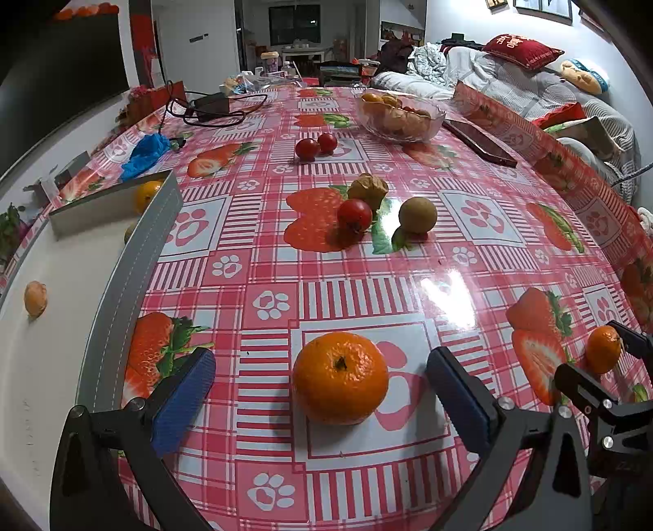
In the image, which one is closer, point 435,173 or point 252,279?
point 252,279

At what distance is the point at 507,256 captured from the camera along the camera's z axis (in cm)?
15.2

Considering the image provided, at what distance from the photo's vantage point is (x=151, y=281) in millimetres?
141

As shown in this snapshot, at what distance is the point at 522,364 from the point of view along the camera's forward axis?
0.102 m

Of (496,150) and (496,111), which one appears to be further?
(496,111)

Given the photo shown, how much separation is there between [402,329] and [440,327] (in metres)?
0.022

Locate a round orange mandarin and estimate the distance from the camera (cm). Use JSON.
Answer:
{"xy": [340, 378], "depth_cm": 7.9}

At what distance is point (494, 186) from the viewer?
0.723ft

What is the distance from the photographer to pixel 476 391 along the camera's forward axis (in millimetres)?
67

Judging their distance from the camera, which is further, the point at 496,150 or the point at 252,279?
the point at 496,150

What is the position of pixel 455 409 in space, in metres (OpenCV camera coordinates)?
(0.051, 0.049, 0.074)

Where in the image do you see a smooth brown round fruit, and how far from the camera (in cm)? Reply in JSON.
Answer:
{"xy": [417, 215], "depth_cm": 15.1}

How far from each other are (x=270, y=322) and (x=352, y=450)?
73mm

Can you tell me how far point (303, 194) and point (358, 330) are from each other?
122mm

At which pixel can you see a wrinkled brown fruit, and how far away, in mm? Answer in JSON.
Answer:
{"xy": [368, 190], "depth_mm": 161}

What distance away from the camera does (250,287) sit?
0.137 meters

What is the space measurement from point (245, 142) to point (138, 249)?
0.699 feet

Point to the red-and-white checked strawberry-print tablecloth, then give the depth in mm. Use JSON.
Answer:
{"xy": [367, 269], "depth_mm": 144}

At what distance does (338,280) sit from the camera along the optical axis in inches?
5.51

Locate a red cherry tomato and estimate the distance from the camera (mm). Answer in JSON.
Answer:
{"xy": [355, 214], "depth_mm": 149}

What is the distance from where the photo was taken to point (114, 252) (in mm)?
155

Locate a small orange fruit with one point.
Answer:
(36,298)

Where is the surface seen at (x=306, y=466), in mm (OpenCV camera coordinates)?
(-5, 76, 82)
